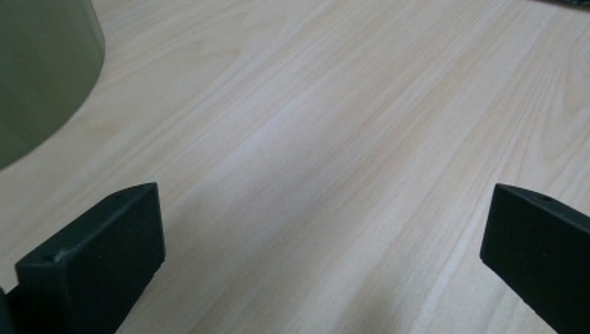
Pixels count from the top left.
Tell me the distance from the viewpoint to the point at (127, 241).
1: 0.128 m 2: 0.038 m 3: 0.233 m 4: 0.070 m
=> 4
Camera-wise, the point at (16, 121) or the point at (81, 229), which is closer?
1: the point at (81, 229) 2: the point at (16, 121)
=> 1
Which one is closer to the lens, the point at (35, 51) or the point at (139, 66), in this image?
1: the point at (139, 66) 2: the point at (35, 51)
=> 2
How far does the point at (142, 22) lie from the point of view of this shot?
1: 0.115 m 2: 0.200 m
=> 2
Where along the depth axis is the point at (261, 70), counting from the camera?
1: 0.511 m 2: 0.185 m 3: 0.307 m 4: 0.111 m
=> 2
